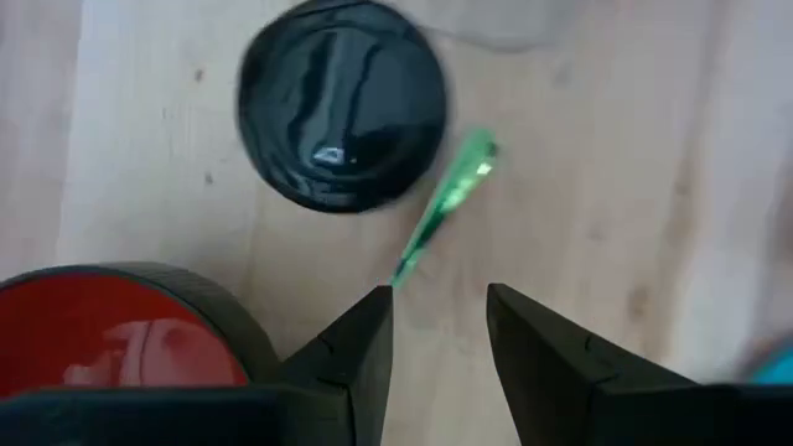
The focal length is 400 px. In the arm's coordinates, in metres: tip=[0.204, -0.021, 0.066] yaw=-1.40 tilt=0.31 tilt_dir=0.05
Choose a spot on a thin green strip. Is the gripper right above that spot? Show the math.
Thin green strip: at (444, 208)
Where the gripper would land: (415, 262)
Offset right in the image ≈ 0.013 m
Offset up in the image ≈ 0.025 m
Image right, in the arm's axes = (cos(yaw), sin(yaw)) = (cos(-1.40), sin(-1.40)) = (0.170, -0.985)
Image up, in the arm's axes = (-sin(yaw), cos(yaw)) = (0.985, 0.170)
Move = offset right * image right + offset up * image up = 0.013 * (0.170, -0.985) + 0.025 * (0.985, 0.170) = (0.027, -0.009) m
New position = tip + move = (0.204, -0.021) + (0.027, -0.009) = (0.231, -0.030) m
Length of the move = sqrt(0.027^2 + (-0.009)^2) = 0.028 m
Lined up (within 0.02 m)? 0.028 >= 0.02, so no
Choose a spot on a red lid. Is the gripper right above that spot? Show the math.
Red lid: at (112, 328)
Where the gripper would land: (415, 262)
Offset right in the image ≈ -0.114 m
Offset up in the image ≈ -0.019 m
Image right, in the arm's axes = (cos(yaw), sin(yaw)) = (cos(-1.40), sin(-1.40)) = (0.170, -0.985)
Image up, in the arm's axes = (-sin(yaw), cos(yaw)) = (0.985, 0.170)
Move = offset right * image right + offset up * image up = -0.114 * (0.170, -0.985) + (-0.019) * (0.985, 0.170) = (-0.038, 0.109) m
New position = tip + move = (0.204, -0.021) + (-0.038, 0.109) = (0.166, 0.088) m
Length of the move = sqrt((-0.038)^2 + 0.109^2) = 0.115 m
Lined up (within 0.02 m)? 0.115 >= 0.02, so no
